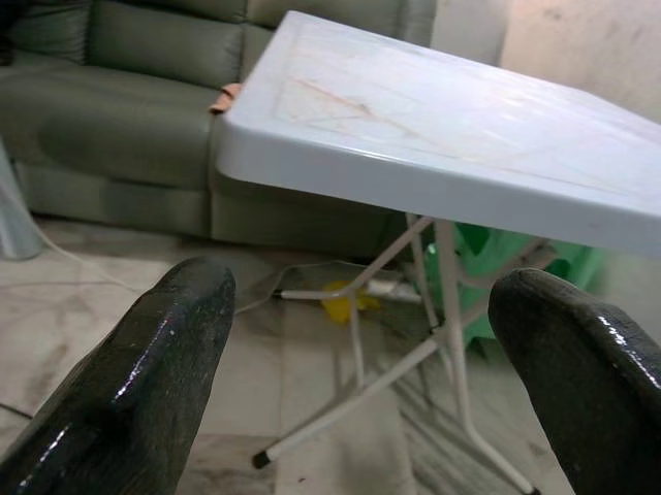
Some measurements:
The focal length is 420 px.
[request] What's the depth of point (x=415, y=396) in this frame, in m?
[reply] 1.017 meters
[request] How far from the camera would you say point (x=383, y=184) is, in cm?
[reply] 30.6 centimeters
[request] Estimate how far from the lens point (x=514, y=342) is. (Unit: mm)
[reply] 93 millimeters
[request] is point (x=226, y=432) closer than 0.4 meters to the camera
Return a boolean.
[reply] False
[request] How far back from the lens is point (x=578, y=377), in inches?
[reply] 2.8 inches
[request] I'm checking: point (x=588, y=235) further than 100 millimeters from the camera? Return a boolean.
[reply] True
